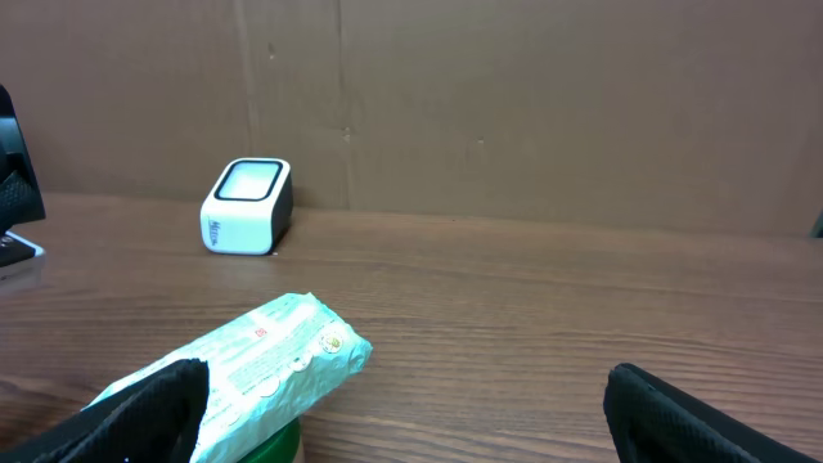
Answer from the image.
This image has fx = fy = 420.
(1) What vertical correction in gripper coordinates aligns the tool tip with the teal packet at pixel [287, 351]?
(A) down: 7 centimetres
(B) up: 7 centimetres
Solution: (A) down: 7 centimetres
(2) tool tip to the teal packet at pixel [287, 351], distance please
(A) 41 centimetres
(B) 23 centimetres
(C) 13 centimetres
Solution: (C) 13 centimetres
